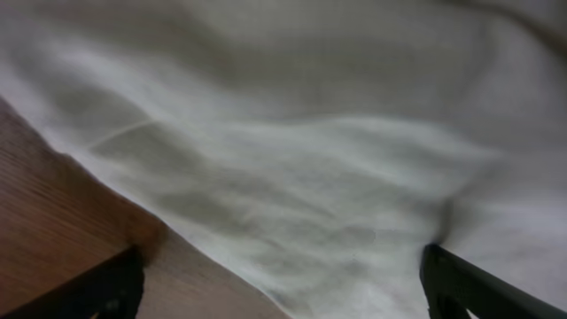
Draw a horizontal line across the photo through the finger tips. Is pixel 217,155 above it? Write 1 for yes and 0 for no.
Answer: 1
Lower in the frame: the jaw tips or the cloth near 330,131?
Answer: the jaw tips
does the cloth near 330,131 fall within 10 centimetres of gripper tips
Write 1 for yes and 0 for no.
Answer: 1
